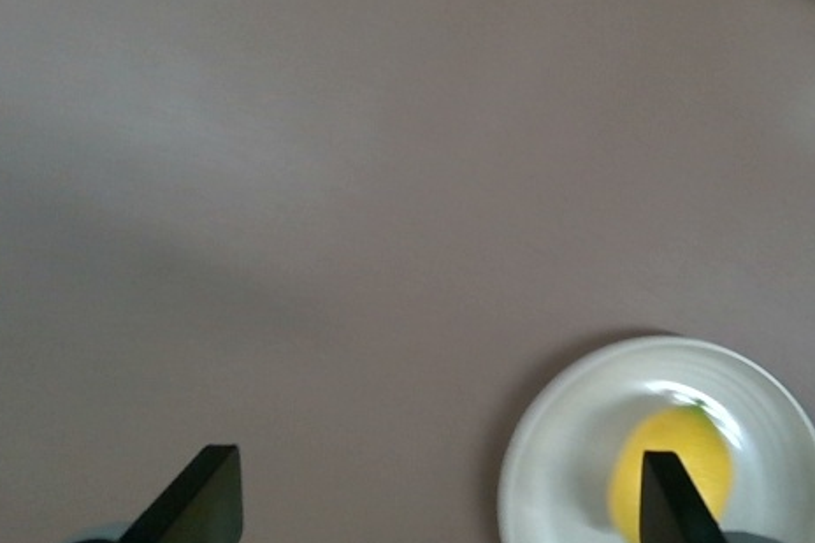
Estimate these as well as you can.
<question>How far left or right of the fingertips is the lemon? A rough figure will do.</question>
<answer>Something like 12 cm to the right.</answer>
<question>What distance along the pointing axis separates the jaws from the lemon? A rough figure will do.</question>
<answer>Estimated 21 cm.</answer>
